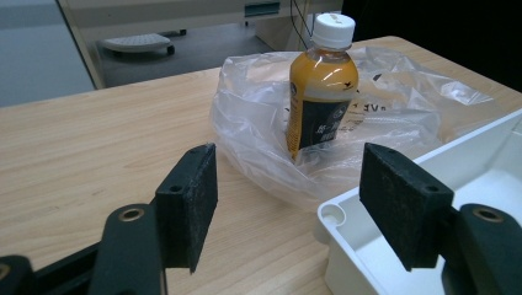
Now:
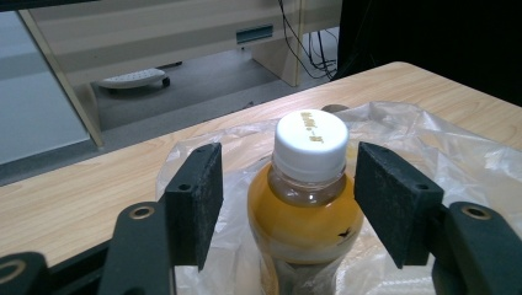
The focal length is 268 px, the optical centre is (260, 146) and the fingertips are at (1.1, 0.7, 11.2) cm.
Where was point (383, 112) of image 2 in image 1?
[375, 54]
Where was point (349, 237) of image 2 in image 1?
[350, 87]
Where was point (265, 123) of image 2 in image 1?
[289, 52]
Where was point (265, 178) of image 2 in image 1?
[303, 55]
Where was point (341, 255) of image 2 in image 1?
[346, 100]
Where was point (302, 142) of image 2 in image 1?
[331, 23]
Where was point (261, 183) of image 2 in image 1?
[300, 59]
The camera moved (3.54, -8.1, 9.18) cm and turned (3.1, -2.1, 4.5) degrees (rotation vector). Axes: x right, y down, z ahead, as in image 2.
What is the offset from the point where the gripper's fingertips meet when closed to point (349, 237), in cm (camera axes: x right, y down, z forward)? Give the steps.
Same point in image 1: (350, 87)
Lens distortion: small
With the camera's turn undone = (350, 87) rotated by (-3.1, 2.1, -4.5) degrees = (356, 94)
Shift in y = 94 - 237 = -143 px
Pixels from centre = 94 - 146 = -52 px
Depth = (focal length · move down - pixels from centre · move ahead) / shift = (268 · (-8.1) - (-52) · 9.18) / (-143) = (-2170.8 - (-477.36)) / (-143) = -1693.44 / (-143) = 11.8 cm
Right of the camera = (x - centre x) · depth / focal length = (349 - 260) · 11.8 / 268 = 3.9 cm
Down from the camera = (y - centre y) · depth / focal length = (237 - 146) · 11.8 / 268 = 4.0 cm
From the fingertips = (right, down, depth) - fingertips = (3.9, 4.0, 11.8) - (1.1, 0.7, 11.2) = (2.8, 3.3, 0.6) cm
Would closing now pinch that exact spot? no
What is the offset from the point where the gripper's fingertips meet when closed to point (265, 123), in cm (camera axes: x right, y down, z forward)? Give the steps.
Same point in image 1: (289, 52)
Lens distortion: small
With the camera's turn undone = (289, 52) rotated by (-3.1, 2.1, -4.5) degrees = (292, 65)
Shift in y = 65 - 123 = -58 px
Pixels from centre = 65 - 146 = -81 px
Depth = (focal length · move down - pixels from centre · move ahead) / shift = (268 · (-8.1) - (-81) · 9.18) / (-58) = (-2170.8 - (-743.58)) / (-58) = -1427.22 / (-58) = 24.6 cm
Right of the camera = (x - centre x) · depth / focal length = (265 - 260) · 24.6 / 268 = 0.5 cm
Down from the camera = (y - centre y) · depth / focal length = (123 - 146) · 24.6 / 268 = -2.1 cm
From the fingertips = (right, down, depth) - fingertips = (0.5, -2.1, 24.6) - (1.1, 0.7, 11.2) = (-0.6, -2.8, 13.4) cm
Would closing now pinch that exact spot? no
